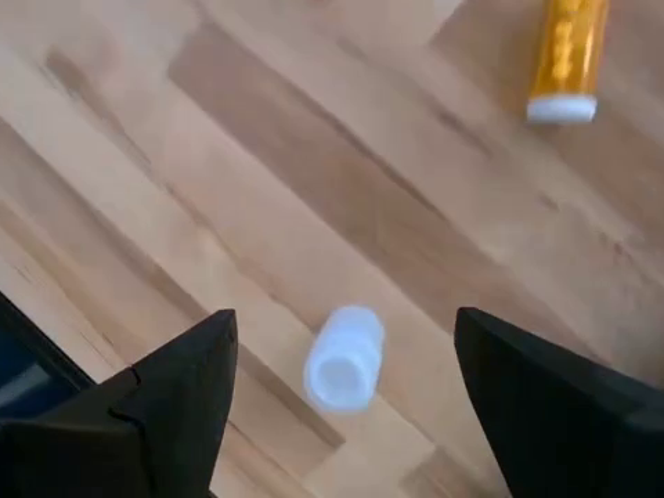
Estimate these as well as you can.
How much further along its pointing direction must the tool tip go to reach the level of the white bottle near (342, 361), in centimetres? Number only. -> 6.6
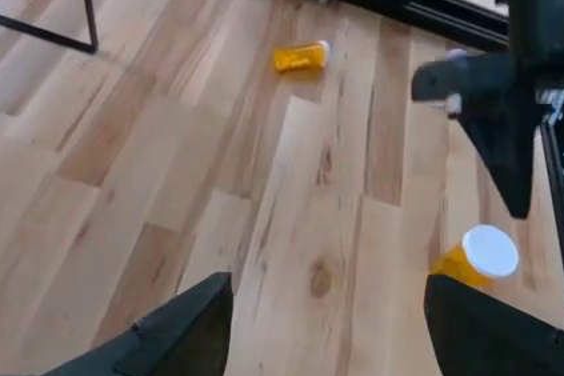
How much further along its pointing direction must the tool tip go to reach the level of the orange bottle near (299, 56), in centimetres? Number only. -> 42.0
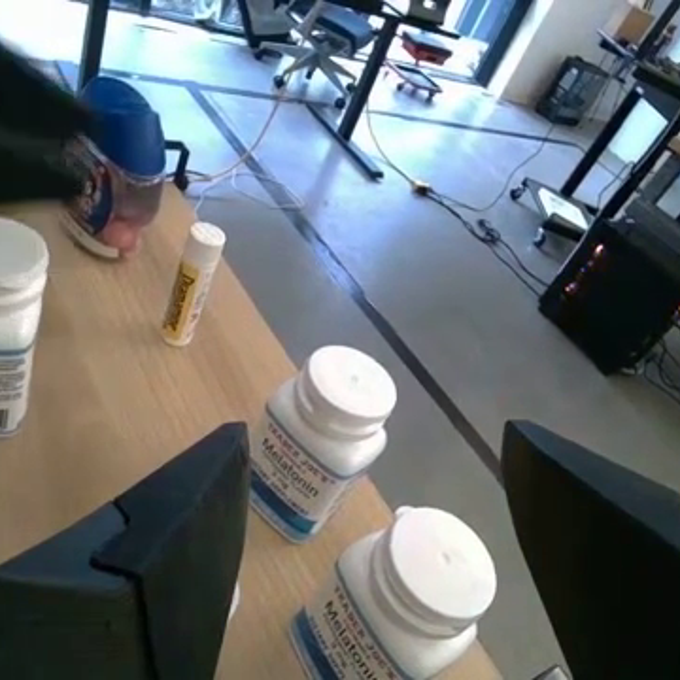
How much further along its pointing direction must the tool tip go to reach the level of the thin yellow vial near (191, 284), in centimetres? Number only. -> 20.2
